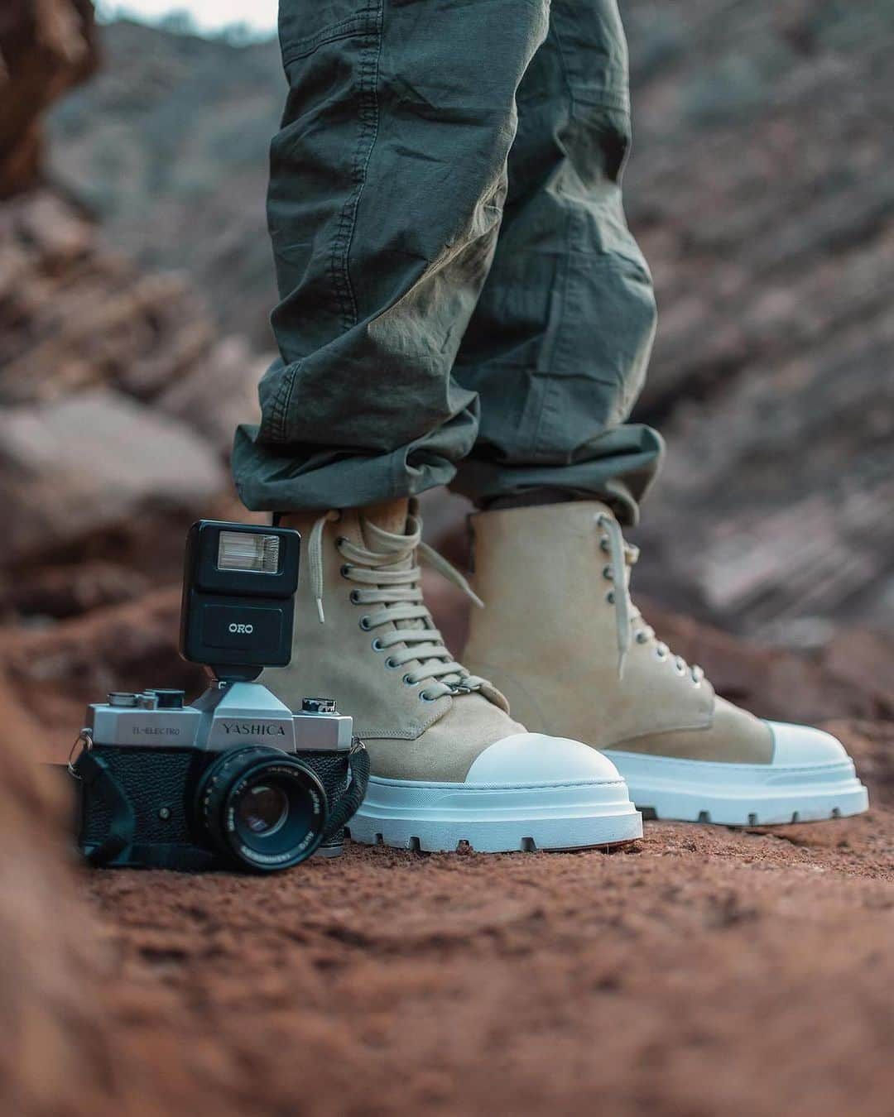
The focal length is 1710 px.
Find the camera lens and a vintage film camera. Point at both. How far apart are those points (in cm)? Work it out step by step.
Camera lens: at (261, 807), depth: about 85.0 cm
Vintage film camera: at (223, 735), depth: about 84.7 cm
Difference in the image plane: about 4.1 cm
Depth difference = 85.0 - 84.7 = 0.3 cm
Straight-line distance = sqrt(difference in the image plane^2 + depth difference^2) = sqrt(4.1^2 + 0.3^2) = 4.1 cm
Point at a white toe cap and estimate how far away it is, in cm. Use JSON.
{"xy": [540, 762], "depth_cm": 93.6}
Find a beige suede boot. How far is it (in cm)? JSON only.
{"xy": [632, 678], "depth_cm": 111.0}
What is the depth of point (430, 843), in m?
0.935
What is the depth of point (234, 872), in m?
0.844
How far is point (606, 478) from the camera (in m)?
1.115
